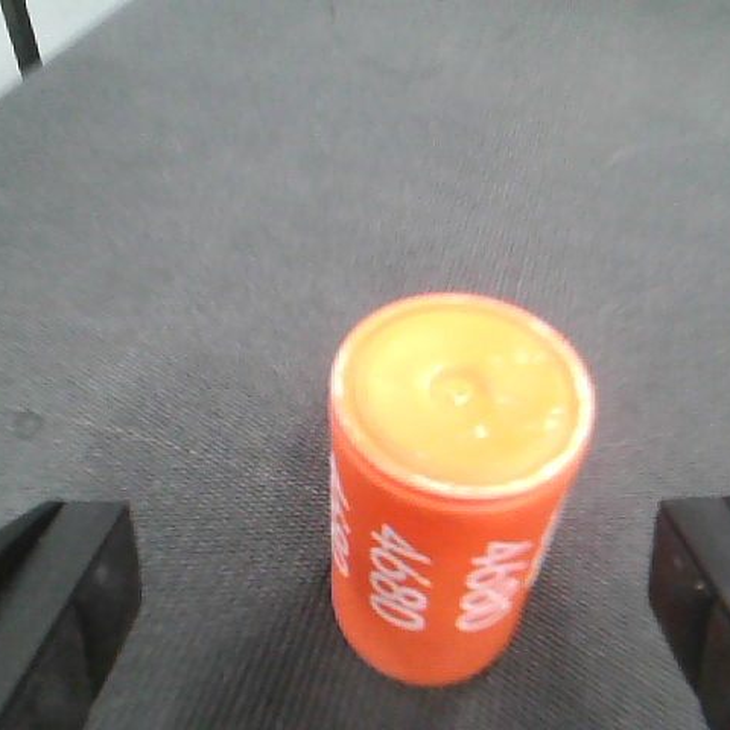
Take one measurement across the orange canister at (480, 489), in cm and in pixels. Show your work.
Real size ≈ 3.8 cm
Endpoints: (332, 489), (566, 489)
Apparent size = 566 - 332 = 234 px
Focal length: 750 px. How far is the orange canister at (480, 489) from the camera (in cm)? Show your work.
Distance = focal length · real size / apparent size = 750 · 3.8 / 234 = 12.2 cm
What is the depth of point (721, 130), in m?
0.33
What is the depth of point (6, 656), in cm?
7.7
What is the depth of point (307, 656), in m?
0.16
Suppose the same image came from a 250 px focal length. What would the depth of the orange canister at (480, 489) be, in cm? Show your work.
Distance = focal length · real size / apparent size = 250 · 3.8 / 234 = 4.1 cm
